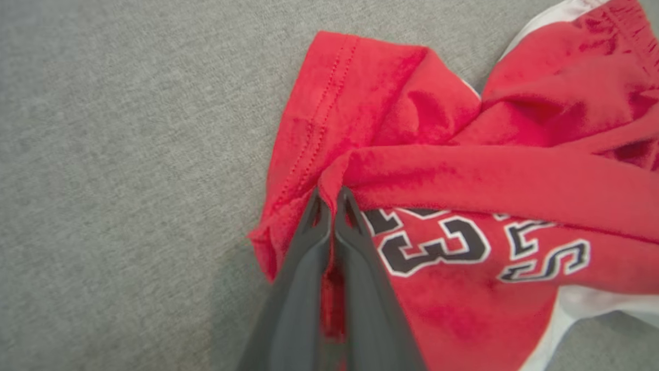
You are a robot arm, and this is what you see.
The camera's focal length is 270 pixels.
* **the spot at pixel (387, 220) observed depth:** 92 mm
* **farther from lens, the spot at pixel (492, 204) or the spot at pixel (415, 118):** The spot at pixel (415, 118)
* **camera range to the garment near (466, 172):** 92 mm
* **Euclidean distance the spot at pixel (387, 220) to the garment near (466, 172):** 32 mm
